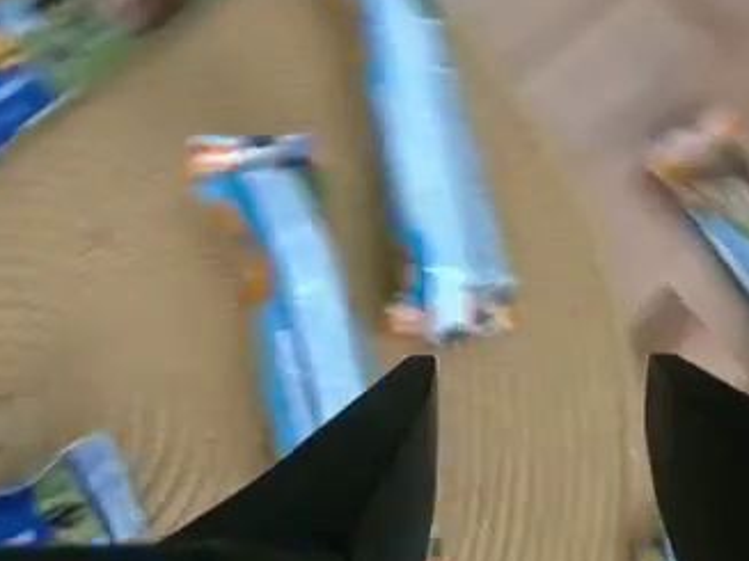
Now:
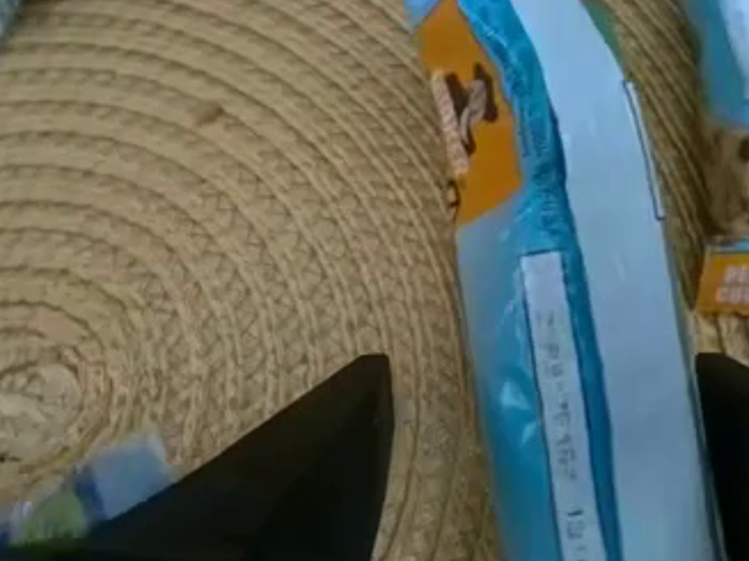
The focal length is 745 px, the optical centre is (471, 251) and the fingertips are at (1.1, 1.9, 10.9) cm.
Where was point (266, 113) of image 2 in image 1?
[131, 238]
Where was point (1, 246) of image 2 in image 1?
out of view
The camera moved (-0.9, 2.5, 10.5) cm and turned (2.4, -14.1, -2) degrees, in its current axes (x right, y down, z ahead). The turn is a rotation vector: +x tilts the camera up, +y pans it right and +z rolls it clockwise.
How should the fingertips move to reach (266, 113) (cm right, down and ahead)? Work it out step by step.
Same point in image 1: (131, 238)
Lens distortion: small
Corrected for the turn = (131, 238) rotated by (-2.4, 14.1, 2) degrees = (334, 261)
Disparity in y = 261 − 113 = 148 px
Pixels from centre = 261 − 251 = 10 px
Depth = (focal length × move down − pixels from centre × move ahead) / disparity = (745 × 2.5 − 10 × 10.5) / 148 = (1862.5 − 105) / 148 = 1757.5 / 148 = 11.9 cm
Right of the camera = (x − centre x) × depth / focal length = (266 − 471) × 11.9 / 745 = -3.3 cm
Down from the camera = (y − centre y) × depth / focal length = (113 − 251) × 11.9 / 745 = -2.2 cm
Offset = (right, down, depth) − fingertips = (-3.3, -2.2, 11.9) − (1.1, 1.9, 10.9) = (-4.4, -4.1, 1.0) cm
Between the fingers? no
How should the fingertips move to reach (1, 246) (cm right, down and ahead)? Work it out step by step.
Same point in image 1: out of view, so can't triangulate
Estimated depth ≈ 10.8 cm
Right of the camera = (x − centre x) × depth / focal length = (1 − 471) × 10.8 / 745 = -6.8 cm
Down from the camera = (y − centre y) × depth / focal length = (246 − 251) × 10.8 / 745 = -0.1 cm
Offset = (right, down, depth) − fingertips = (-6.8, -0.1, 10.8) − (1.1, 1.9, 10.9) = (-7.9, -2.0, -0.1) cm
Between the fingers? no
